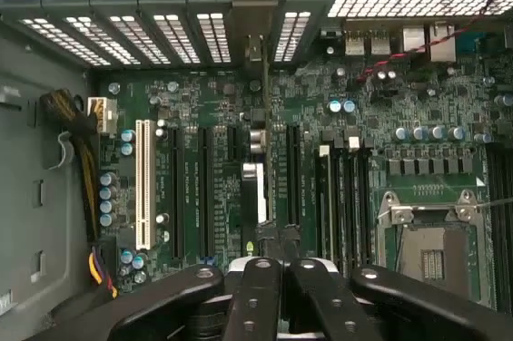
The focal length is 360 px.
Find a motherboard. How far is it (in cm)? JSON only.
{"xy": [368, 167], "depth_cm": 24.7}
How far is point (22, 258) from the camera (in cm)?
17.5
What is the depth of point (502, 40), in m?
0.240
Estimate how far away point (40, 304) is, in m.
0.188
